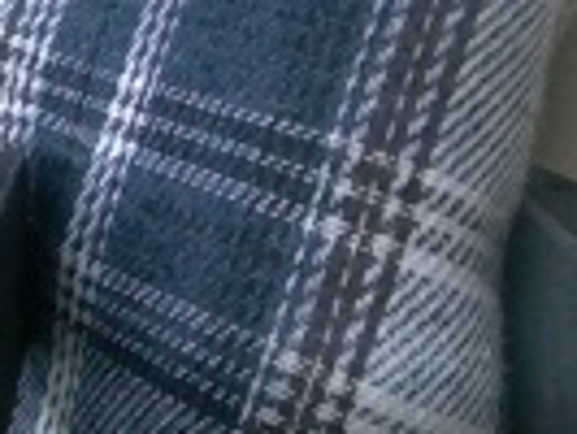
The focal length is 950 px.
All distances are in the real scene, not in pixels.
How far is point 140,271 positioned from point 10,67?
22 millimetres

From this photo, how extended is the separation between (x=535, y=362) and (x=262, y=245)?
0.080ft

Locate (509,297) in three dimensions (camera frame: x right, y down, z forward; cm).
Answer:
(1.9, 0.7, 8.6)

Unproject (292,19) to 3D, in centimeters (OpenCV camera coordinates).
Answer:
(0.0, -1.7, 8.3)

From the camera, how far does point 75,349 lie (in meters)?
0.08

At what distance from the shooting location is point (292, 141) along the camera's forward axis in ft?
0.27

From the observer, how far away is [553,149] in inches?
4.80

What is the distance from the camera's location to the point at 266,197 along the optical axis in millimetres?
82

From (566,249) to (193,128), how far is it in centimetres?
3.3

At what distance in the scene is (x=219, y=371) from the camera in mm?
87

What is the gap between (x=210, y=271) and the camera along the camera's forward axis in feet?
0.28

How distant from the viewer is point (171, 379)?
0.09 meters

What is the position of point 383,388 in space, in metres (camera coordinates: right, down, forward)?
(0.008, 0.015, 0.085)

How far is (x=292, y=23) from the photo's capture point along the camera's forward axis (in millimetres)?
83

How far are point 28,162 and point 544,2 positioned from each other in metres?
0.04

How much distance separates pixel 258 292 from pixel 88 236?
1.6cm

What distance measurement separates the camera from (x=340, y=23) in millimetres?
82
